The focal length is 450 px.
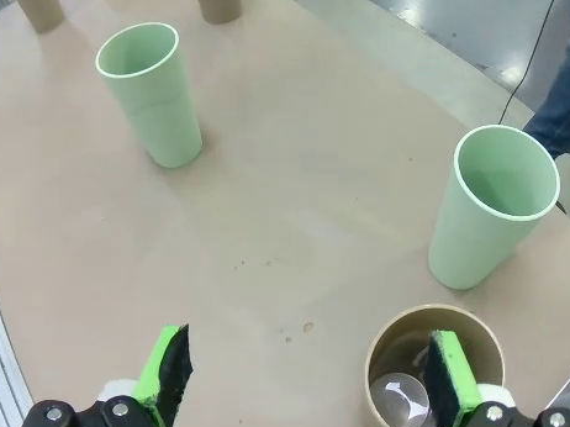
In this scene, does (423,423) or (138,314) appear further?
(138,314)

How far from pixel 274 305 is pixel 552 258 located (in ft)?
1.012

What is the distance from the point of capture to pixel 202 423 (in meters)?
0.373

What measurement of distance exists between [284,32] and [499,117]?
4.513 ft

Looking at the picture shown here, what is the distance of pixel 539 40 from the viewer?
193.8 centimetres

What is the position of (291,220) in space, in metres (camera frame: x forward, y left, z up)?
(0.477, -0.007, -0.007)

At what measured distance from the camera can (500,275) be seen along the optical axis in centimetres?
42.3

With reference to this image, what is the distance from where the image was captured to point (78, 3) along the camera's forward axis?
0.773 meters

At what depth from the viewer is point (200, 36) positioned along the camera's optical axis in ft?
2.167

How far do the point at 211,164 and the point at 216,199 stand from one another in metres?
0.050

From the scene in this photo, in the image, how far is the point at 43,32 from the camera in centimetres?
72.9

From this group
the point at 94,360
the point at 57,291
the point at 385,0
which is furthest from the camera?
the point at 385,0

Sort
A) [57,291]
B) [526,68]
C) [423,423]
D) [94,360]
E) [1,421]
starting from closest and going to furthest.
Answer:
[423,423] → [94,360] → [57,291] → [1,421] → [526,68]

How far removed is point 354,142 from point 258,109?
0.135m

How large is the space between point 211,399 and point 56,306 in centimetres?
20.6

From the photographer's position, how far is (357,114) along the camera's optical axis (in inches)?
21.59

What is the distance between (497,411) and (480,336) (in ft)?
0.584

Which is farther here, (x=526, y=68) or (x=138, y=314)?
(x=526, y=68)

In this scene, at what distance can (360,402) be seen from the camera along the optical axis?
374 millimetres

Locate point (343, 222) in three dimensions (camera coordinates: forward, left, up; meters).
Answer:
(0.470, -0.063, -0.010)

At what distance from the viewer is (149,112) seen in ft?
1.420

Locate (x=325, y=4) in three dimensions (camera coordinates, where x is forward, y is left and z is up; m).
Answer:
(2.148, -0.214, 1.101)

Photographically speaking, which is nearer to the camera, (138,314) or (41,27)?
(138,314)
